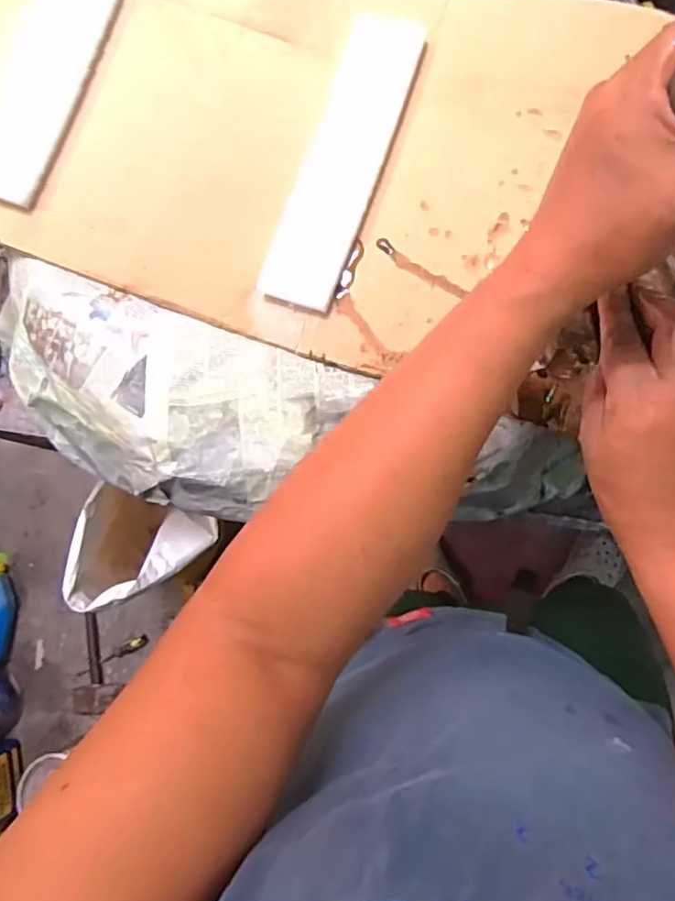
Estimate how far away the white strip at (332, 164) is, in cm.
58.3
